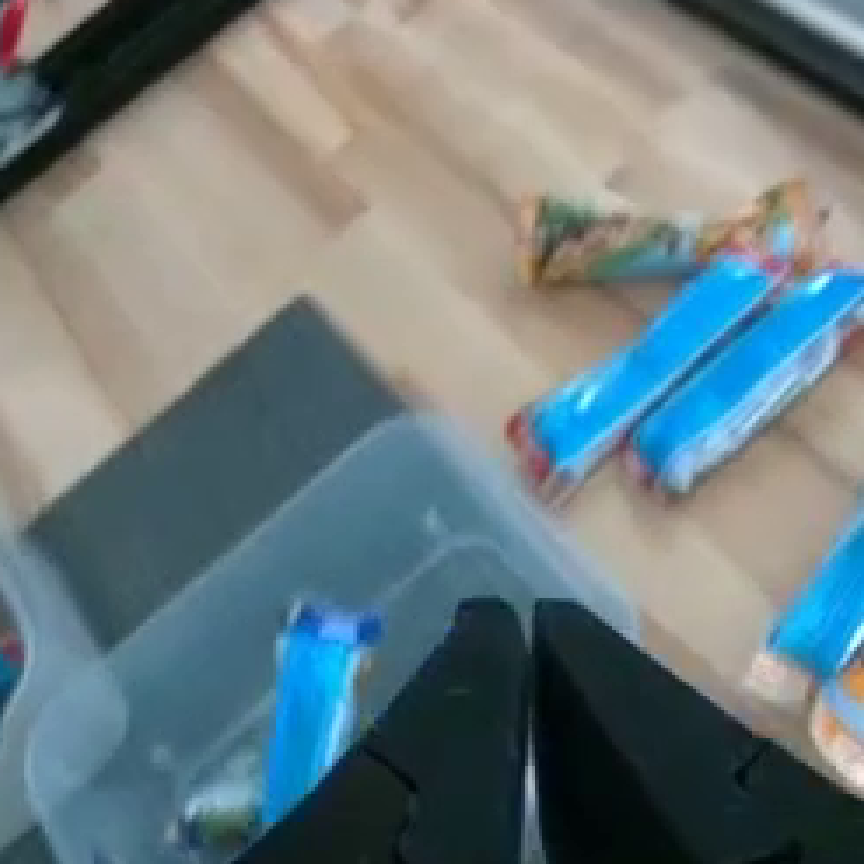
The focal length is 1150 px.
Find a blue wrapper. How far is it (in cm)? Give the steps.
Pixel: (774, 362)
Endpoints: (730, 339), (789, 403)
Size in the image = sqrt((789 - 730)^2 + (403 - 339)^2) = 87 px
True size: about 3.4 cm
Depth = focal length * true size / size in the image = 1150 * 3.4 / 87 = 44.9 cm
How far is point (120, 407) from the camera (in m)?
0.582
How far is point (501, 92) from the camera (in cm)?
59.8
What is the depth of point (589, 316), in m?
0.511
